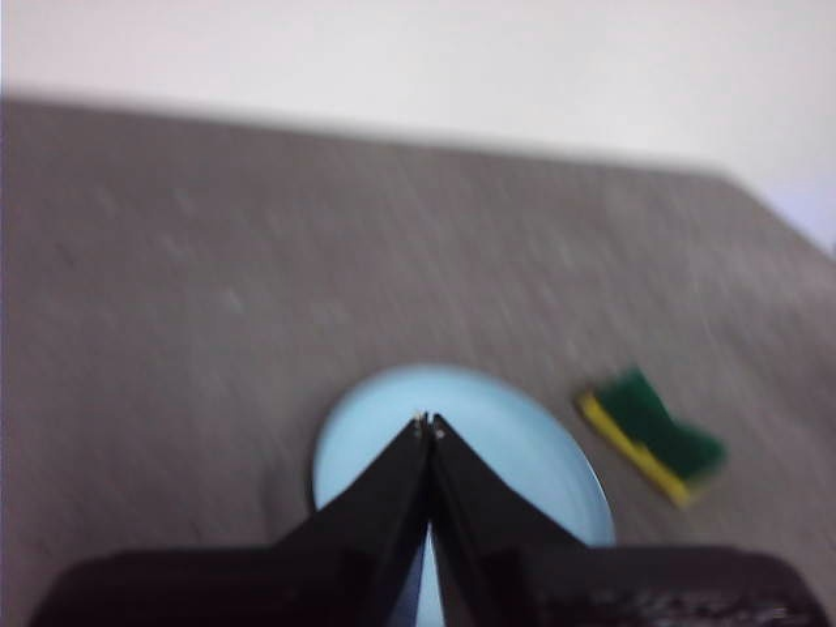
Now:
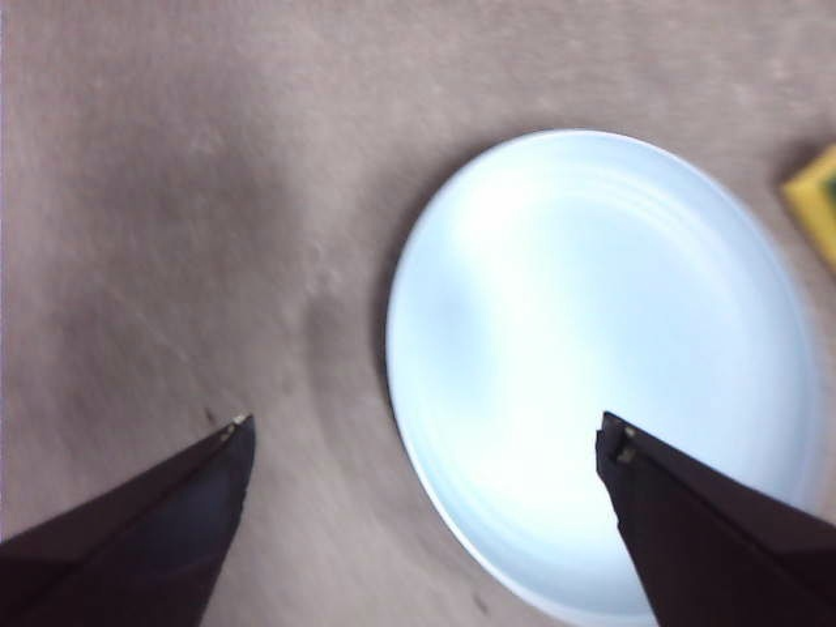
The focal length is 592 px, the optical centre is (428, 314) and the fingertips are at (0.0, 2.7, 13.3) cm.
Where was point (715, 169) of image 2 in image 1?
[530, 391]
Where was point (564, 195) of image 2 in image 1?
[429, 401]
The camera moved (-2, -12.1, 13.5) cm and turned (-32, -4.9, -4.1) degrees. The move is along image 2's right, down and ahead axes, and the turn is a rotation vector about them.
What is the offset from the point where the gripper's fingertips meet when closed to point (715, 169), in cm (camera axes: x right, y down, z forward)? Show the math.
Same point in image 1: (530, 391)
Lens distortion: small
Corrected for the turn = (530, 391) rotated by (32, 4.9, 4.1) degrees = (602, 52)
Parallax in y = 52 − 169 = -117 px
Pixels from centre = 52 − 314 = -262 px
Depth = (focal length × move down − pixels from centre × move ahead) / parallax = (592 × (-12.1) − (-262) × 13.5) / (-117) = (-7163.2 − (-3537)) / (-117) = -3626.2 / (-117) = 31.0 cm
Right of the camera = (x − centre x) × depth / focal length = (715 − 428) × 31.0 / 592 = 15.0 cm
Down from the camera = (y − centre y) × depth / focal length = (169 − 314) × 31.0 / 592 = -7.6 cm
Offset = (right, down, depth) − fingertips = (15.0, -7.6, 31.0) − (0.0, 2.7, 13.3) = (15.0, -10.3, 17.7) cm
Would closing now pinch that exact spot? no
